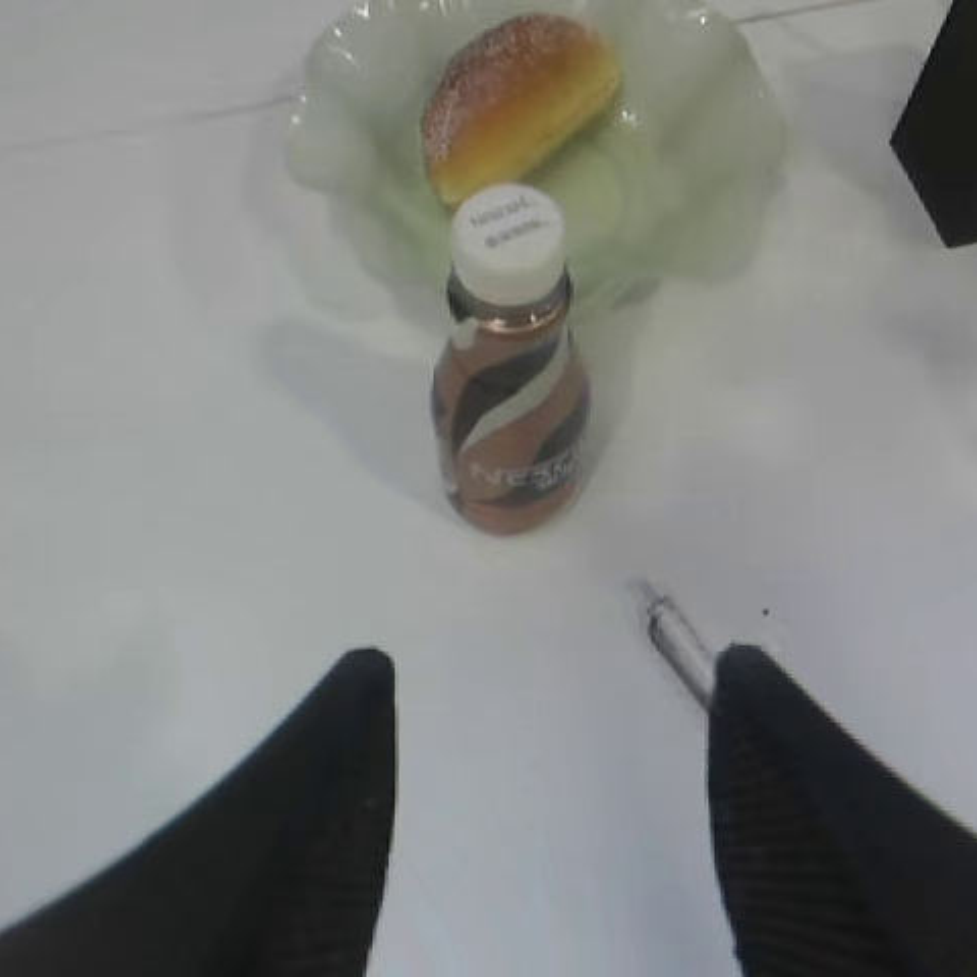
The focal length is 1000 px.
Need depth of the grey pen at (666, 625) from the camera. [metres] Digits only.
0.385
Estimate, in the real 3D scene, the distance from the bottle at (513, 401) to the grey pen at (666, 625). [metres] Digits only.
0.120
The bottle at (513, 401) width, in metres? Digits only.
0.045
